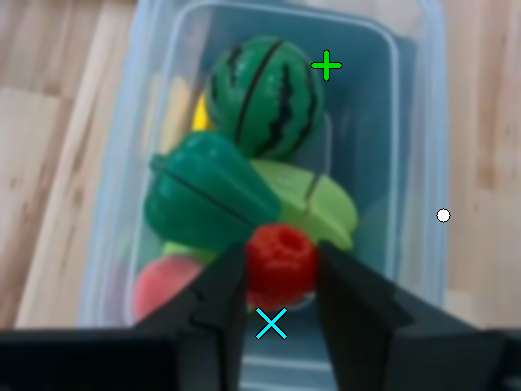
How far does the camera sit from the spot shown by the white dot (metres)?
about 0.129 m
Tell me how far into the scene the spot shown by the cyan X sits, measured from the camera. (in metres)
about 0.187 m
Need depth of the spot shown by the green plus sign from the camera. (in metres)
about 0.192 m
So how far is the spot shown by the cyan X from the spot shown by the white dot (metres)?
about 0.103 m
